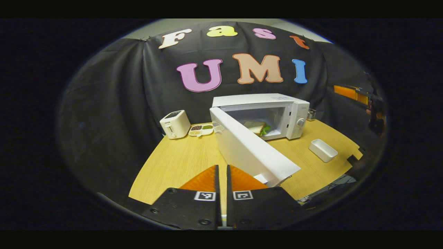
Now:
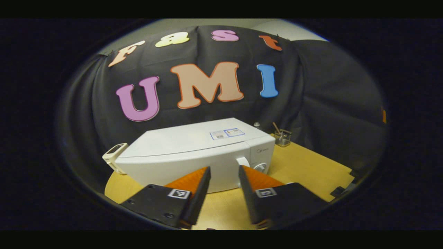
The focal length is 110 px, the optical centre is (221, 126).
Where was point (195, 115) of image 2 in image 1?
[248, 89]
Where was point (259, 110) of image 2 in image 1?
[293, 92]
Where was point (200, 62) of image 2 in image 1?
[252, 53]
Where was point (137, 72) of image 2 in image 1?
[199, 54]
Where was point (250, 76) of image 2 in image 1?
[287, 67]
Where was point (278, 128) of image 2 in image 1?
hidden
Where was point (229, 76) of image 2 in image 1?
[273, 65]
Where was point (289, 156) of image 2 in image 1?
[313, 128]
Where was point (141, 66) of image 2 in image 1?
[201, 50]
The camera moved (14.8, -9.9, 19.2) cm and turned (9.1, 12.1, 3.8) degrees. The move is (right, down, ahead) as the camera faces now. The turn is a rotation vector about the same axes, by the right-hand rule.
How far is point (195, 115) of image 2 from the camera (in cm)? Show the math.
In image 1: (248, 89)
Lens distortion: too large to triangulate
Depth by eye ≈ 53.1 cm
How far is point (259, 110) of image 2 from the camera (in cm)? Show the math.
In image 1: (293, 92)
Lens distortion: too large to triangulate
Depth by eye ≈ 62.0 cm
